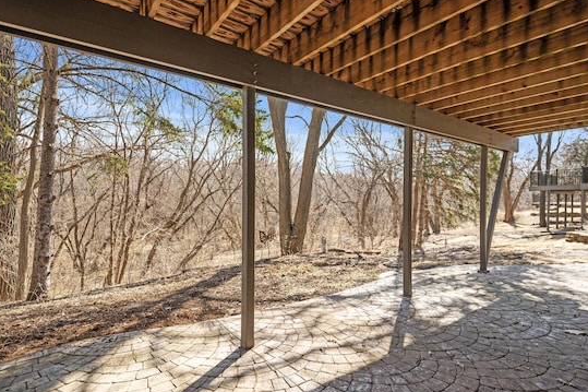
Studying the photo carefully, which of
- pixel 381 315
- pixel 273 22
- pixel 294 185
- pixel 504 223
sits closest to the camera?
pixel 273 22

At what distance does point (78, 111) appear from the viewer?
6.22 metres

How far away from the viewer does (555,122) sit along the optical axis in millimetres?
4663

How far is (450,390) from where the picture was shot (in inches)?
82.5

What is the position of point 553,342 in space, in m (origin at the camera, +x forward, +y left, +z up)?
(2.84, -2.31, -1.30)

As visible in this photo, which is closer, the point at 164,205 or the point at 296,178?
the point at 164,205

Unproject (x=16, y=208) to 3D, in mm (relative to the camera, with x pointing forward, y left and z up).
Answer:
(5678, 5164, -227)

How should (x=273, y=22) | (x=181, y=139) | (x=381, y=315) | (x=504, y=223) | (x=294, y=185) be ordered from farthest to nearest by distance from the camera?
1. (x=504, y=223)
2. (x=294, y=185)
3. (x=181, y=139)
4. (x=381, y=315)
5. (x=273, y=22)

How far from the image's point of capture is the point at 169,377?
7.13ft

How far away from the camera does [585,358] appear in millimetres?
2561

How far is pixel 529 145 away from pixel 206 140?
2003 centimetres

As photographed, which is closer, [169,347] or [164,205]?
[169,347]

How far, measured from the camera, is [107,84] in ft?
19.8

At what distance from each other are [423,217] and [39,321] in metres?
10.4

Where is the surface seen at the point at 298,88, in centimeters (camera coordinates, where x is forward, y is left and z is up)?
(285, -4, 97)

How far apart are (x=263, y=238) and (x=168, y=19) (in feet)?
22.2

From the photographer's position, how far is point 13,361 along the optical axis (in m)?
2.35

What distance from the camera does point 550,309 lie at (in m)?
3.68

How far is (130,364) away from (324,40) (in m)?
2.86

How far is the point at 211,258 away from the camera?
10387 mm

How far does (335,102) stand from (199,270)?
4.46 meters

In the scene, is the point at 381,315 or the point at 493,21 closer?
the point at 493,21

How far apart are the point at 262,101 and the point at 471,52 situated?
6640mm
